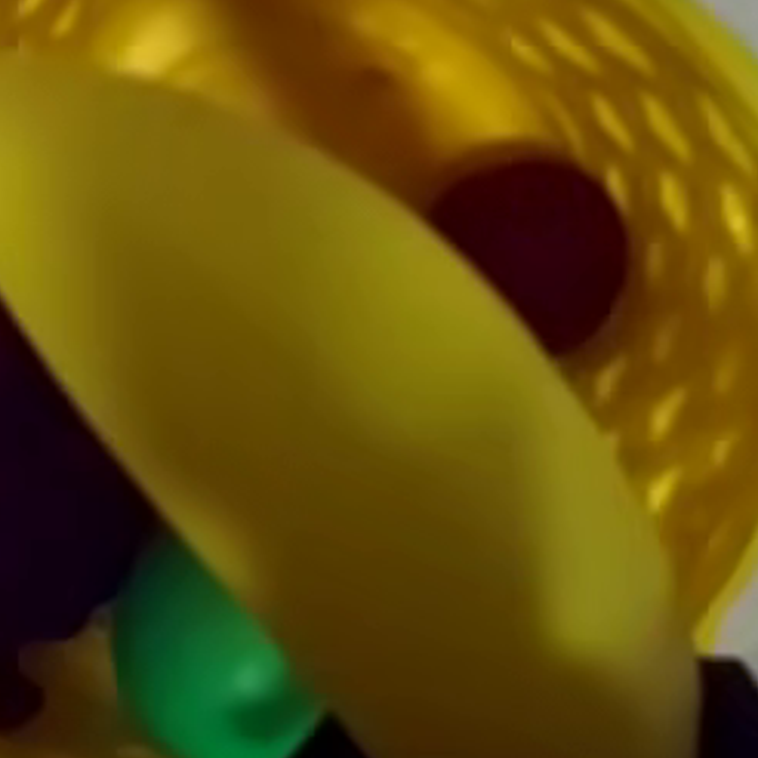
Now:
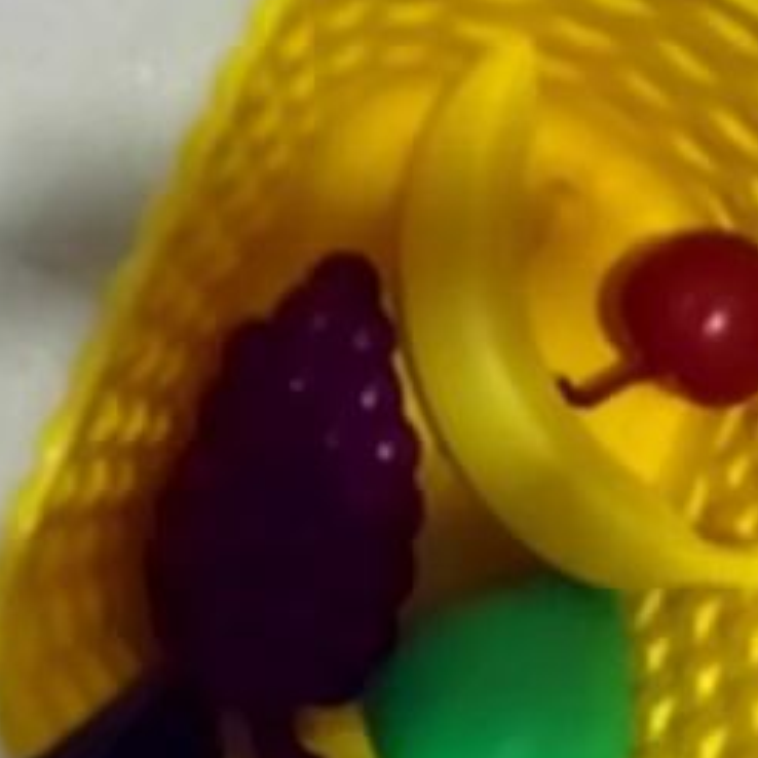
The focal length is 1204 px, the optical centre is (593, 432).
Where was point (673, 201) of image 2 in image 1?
[515, 102]
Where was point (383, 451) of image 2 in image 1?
hidden
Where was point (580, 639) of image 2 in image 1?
hidden
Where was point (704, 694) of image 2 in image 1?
hidden
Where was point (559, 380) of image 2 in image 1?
hidden
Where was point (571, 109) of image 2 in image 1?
out of view
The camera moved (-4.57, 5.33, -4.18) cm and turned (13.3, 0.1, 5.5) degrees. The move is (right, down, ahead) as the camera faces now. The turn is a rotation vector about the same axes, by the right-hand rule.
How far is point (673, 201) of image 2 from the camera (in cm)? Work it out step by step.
Same point in image 1: (515, 102)
Lens distortion: too large to triangulate
Estimated depth ≈ 33.0 cm
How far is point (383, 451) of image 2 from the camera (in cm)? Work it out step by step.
Same point in image 1: hidden, so can't triangulate
Estimated depth ≈ 27.4 cm
